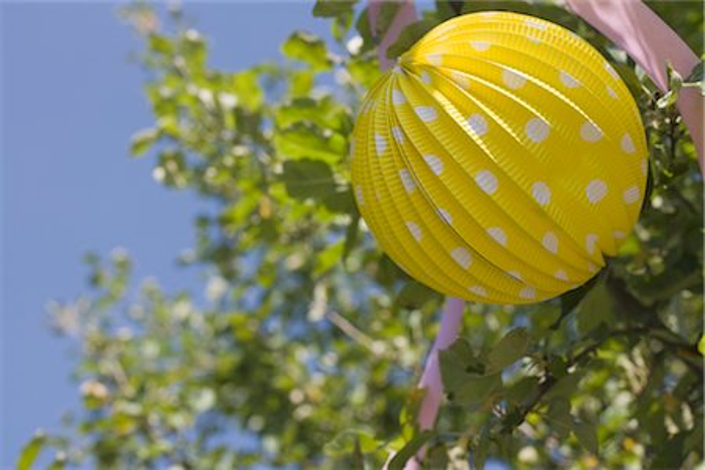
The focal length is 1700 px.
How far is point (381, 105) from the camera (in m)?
1.254
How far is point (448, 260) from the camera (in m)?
1.248
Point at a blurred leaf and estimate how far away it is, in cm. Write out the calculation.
Pixel: (309, 143)
Endpoints: (274, 137), (345, 149)
Size in pixels = sqrt((345 - 274)^2 + (149 - 137)^2) = 72 px
Actual size: about 6.7 cm
Distance from the camera = focal length * actual size / size in pixels = 1700 * 6.7 / 72 = 158.2 cm
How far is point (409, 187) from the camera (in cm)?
123.2
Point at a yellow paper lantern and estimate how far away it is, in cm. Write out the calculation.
Pixel: (498, 160)
Endpoints: (354, 148), (646, 173)
Size in pixels = sqrt((646 - 354)^2 + (173 - 148)^2) = 293 px
Actual size: about 21.0 cm
Distance from the camera = focal length * actual size / size in pixels = 1700 * 21.0 / 293 = 121.8 cm
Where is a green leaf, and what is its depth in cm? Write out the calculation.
Pixel: (315, 113)
Endpoints: (278, 110), (348, 116)
Size in pixels = sqrt((348 - 278)^2 + (116 - 110)^2) = 70 px
Actual size: about 6.9 cm
Distance from the camera = focal length * actual size / size in pixels = 1700 * 6.9 / 70 = 167.6 cm
